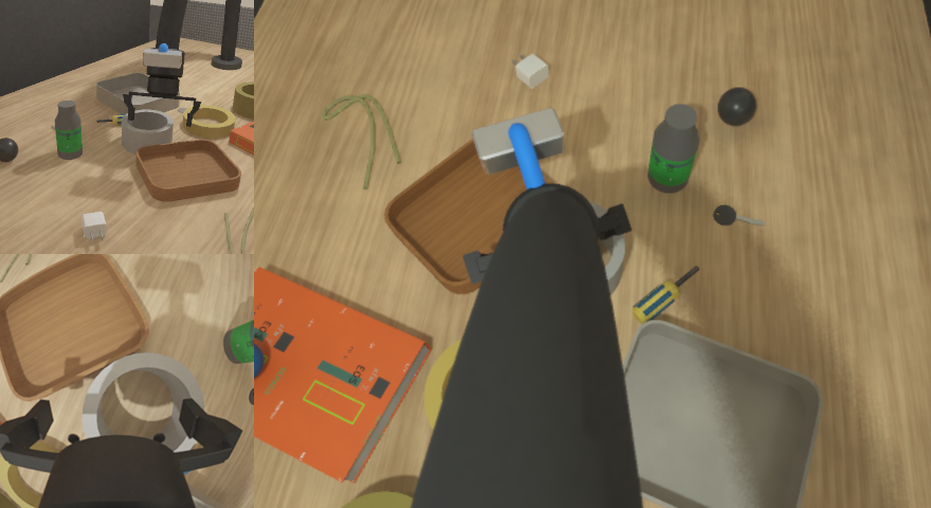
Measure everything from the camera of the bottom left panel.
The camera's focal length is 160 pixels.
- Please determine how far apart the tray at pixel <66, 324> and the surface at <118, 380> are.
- 81 millimetres
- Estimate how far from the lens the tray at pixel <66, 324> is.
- 155 millimetres
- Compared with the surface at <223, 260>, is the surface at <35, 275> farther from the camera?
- No
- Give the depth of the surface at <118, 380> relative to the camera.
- 164 millimetres
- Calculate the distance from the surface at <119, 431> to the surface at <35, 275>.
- 194 millimetres
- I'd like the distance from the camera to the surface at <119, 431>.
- 166 millimetres
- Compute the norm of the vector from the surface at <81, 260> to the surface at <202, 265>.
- 165 millimetres
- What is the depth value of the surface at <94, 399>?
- 115 millimetres
